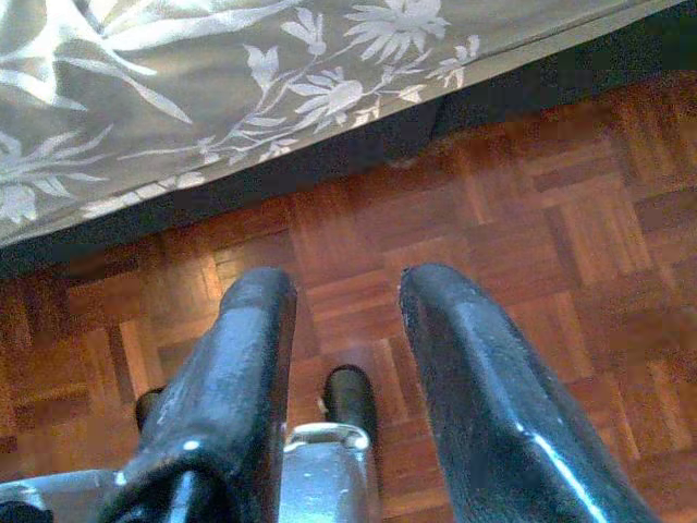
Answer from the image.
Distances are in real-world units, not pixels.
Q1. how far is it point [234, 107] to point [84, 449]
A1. 632 mm.

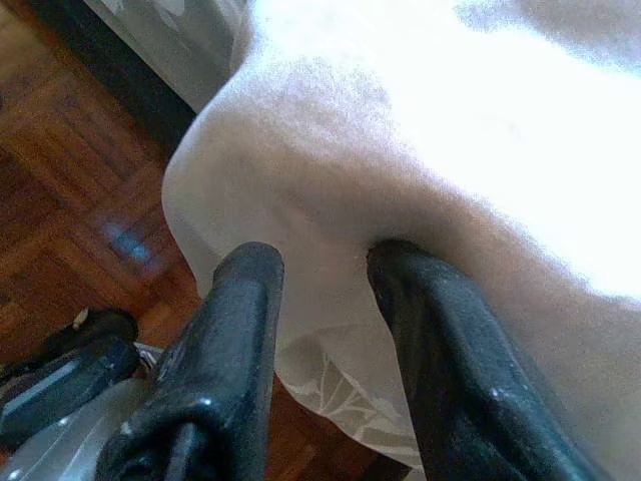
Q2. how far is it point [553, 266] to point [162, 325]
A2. 714 mm.

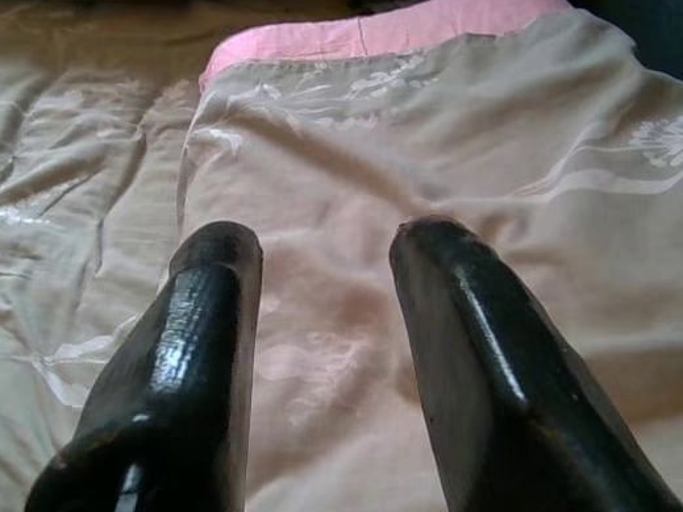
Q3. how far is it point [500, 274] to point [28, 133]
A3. 638 mm.

